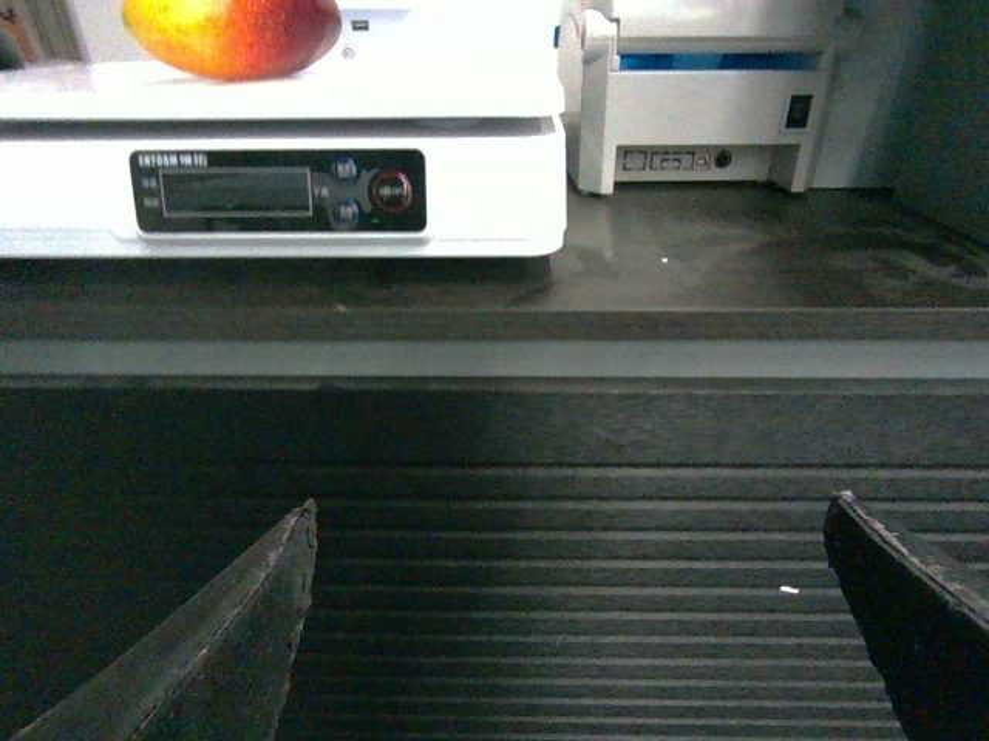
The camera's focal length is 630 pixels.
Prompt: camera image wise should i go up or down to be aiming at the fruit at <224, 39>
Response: Up.

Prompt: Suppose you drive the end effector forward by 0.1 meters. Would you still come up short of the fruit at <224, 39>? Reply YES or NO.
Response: YES.

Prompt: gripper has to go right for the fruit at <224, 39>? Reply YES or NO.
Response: NO.

